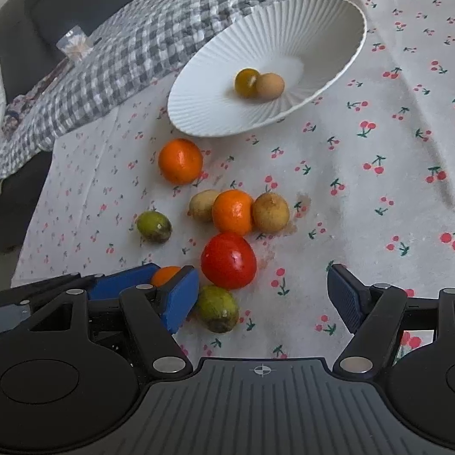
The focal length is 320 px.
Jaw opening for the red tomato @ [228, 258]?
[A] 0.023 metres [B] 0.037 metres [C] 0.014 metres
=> B
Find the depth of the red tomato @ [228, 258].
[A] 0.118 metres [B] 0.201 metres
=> B
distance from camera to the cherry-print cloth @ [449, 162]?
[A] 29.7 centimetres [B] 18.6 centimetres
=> B
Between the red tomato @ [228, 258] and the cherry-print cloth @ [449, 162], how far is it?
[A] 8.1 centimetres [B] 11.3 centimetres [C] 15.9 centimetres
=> C
